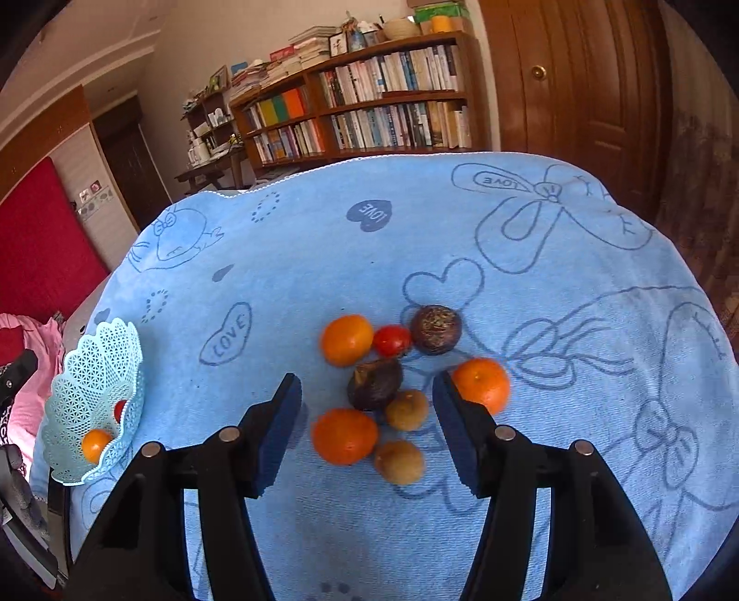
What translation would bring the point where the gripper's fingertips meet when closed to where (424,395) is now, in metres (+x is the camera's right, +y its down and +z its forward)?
(0.035, 0.020, 0.042)

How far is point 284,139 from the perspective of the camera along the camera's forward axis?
1.588 metres

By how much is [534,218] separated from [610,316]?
0.155 metres

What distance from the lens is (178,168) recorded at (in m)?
3.262

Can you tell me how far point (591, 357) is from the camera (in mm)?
164

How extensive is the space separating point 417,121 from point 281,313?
1.197m

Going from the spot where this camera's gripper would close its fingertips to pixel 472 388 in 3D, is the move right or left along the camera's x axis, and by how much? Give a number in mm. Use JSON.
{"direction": "right", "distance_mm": 60}

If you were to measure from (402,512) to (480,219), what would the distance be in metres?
0.304

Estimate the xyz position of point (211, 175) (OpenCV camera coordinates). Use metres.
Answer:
(-1.741, -1.442, 2.604)

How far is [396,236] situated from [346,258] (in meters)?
0.063

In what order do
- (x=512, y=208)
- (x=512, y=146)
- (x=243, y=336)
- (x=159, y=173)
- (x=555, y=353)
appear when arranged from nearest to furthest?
(x=555, y=353)
(x=243, y=336)
(x=512, y=208)
(x=512, y=146)
(x=159, y=173)

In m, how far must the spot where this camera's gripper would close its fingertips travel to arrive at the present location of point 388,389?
0.044

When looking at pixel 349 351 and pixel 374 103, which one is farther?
pixel 374 103

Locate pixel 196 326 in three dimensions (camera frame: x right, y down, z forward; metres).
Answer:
(-0.199, 0.025, 0.291)

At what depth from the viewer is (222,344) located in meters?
0.262

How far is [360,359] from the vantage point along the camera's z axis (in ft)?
0.687

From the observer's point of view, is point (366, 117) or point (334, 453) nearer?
point (334, 453)

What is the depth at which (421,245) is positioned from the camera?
0.967ft

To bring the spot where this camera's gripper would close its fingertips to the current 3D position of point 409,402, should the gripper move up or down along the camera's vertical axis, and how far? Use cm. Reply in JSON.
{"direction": "down", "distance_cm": 2.3}

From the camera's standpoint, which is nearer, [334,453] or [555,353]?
[334,453]

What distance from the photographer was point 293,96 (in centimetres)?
132.5

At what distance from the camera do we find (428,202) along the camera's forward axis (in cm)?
36.0

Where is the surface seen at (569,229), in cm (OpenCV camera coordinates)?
(23.2, -8.6, 25.8)

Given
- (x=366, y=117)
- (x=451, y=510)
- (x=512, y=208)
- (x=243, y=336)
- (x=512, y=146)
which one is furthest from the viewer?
(x=366, y=117)

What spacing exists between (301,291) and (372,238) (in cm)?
10.4

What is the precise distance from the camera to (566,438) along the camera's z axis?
0.134m

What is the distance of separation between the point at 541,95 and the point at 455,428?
1362mm
